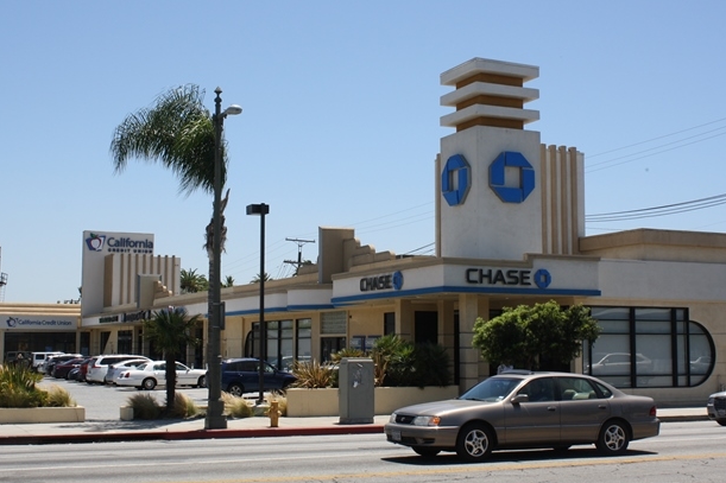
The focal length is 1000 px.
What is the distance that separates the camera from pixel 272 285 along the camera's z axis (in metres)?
46.0

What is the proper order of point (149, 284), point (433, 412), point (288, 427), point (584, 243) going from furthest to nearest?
point (149, 284) → point (584, 243) → point (288, 427) → point (433, 412)

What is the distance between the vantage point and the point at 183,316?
2836cm

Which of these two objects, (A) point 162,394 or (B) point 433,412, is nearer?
(B) point 433,412

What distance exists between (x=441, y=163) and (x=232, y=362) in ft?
37.8

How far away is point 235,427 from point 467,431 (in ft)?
31.8

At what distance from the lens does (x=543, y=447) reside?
16.9 m

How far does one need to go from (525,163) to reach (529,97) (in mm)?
2340

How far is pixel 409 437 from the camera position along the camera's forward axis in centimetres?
1589

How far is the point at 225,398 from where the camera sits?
92.2ft

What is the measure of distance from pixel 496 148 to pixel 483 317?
5.31m

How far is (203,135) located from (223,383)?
43.7 ft

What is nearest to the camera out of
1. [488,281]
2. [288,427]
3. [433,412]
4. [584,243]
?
[433,412]

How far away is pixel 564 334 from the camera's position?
27839 millimetres

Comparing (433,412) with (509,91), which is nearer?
(433,412)

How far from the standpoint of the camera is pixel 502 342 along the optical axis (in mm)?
27691

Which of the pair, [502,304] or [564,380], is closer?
[564,380]

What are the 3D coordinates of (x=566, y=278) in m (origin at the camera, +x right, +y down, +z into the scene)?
(6.27, 1.14, 31.11)

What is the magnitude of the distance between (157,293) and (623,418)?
1987 inches

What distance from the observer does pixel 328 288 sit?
40.5 m

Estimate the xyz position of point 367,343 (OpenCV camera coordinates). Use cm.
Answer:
(18, 381, 3746)

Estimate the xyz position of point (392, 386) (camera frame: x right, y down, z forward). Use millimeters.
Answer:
(873, 4265, 29579)

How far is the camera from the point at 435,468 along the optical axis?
1508 centimetres
